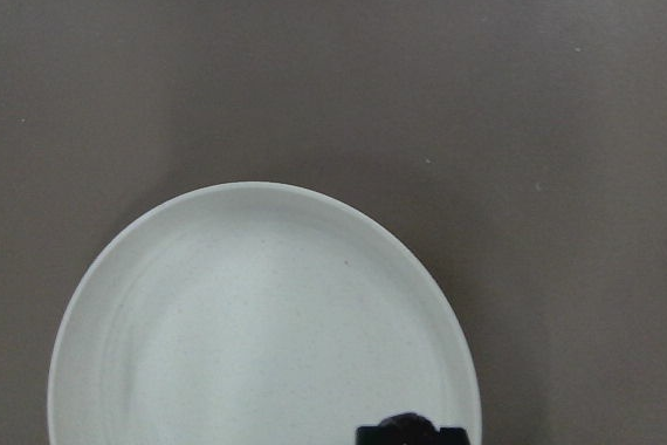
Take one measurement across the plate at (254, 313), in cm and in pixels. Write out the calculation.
Real size ≈ 18.0 cm
Edge pixels: (64, 313), (453, 313)
Apparent size = 453 - 64 = 389 px
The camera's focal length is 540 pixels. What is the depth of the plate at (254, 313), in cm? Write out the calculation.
Distance from the camera = focal length · real size / apparent size = 540 · 18.0 / 389 = 25.0 cm
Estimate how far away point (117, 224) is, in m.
0.285
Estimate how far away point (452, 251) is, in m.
0.257
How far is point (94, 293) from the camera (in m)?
0.257
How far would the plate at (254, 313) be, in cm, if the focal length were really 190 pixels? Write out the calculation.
Distance from the camera = focal length · real size / apparent size = 190 · 18.0 / 389 = 8.8 cm
